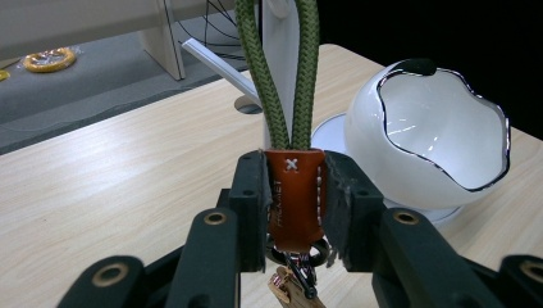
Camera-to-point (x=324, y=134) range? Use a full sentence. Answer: Point (x=324, y=134) sits 32.9 centimetres from the camera.
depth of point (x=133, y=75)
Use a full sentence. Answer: The depth at point (x=133, y=75) is 160.0 centimetres.
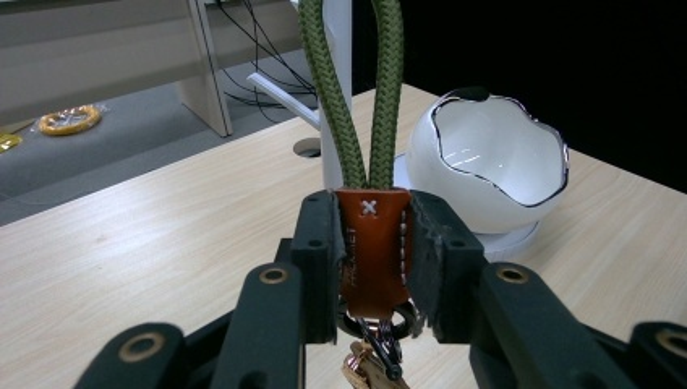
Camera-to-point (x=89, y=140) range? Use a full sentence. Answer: Point (x=89, y=140) sits 163.4 centimetres from the camera.
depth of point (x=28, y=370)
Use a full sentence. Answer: The depth at point (x=28, y=370) is 23.8 centimetres.
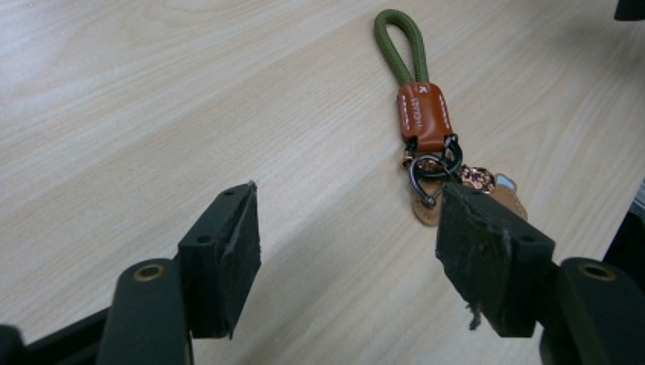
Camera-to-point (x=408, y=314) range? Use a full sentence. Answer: Point (x=408, y=314) sits 13.8 centimetres from the camera.
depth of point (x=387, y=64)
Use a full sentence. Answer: The depth at point (x=387, y=64) is 20.2 centimetres.
